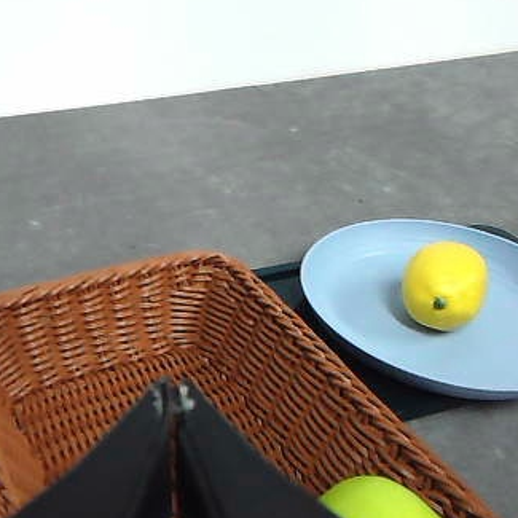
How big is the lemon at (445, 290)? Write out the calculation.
Actual span ≈ 6.3 cm
Edge pixels: (445, 241), (445, 330)
Span in pixels = 330 − 241 = 89 px
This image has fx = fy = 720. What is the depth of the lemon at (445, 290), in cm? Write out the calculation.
Distance = focal length × actual span ÷ span in pixels = 720 × 6.3 ÷ 89 = 51.0 cm
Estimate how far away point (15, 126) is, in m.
0.76
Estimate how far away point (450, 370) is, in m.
0.48
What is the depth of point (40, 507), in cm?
8.6
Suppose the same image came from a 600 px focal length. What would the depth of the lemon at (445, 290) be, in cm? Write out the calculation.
Distance = focal length × actual span ÷ span in pixels = 600 × 6.3 ÷ 89 = 42.5 cm
